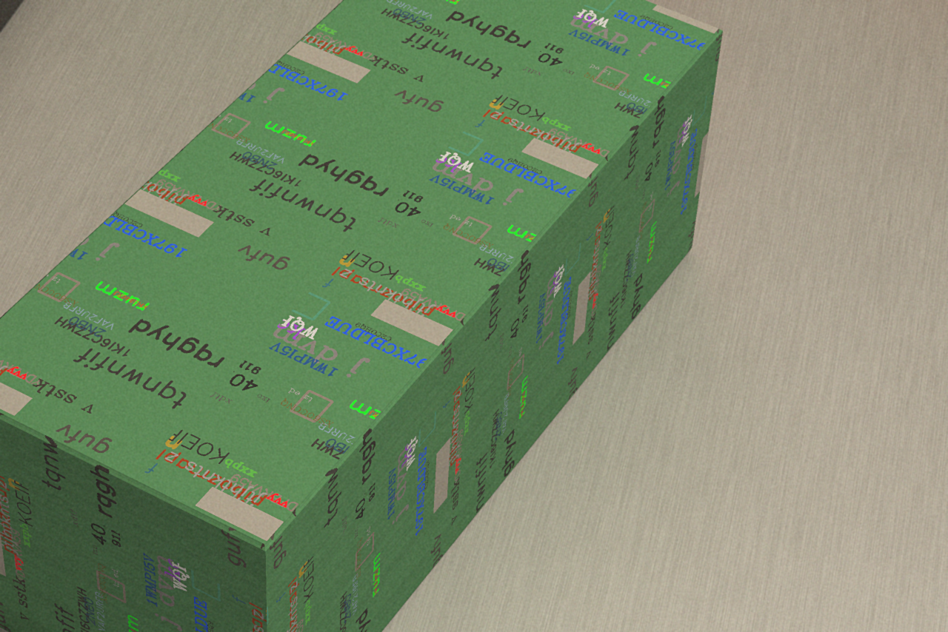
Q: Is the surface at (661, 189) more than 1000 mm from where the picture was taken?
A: no
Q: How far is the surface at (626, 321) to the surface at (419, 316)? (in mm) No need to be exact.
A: Just about 106 mm.
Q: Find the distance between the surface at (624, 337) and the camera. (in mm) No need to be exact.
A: About 605 mm from the camera.
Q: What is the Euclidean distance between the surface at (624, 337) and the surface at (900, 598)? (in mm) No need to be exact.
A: Straight line: 96 mm.
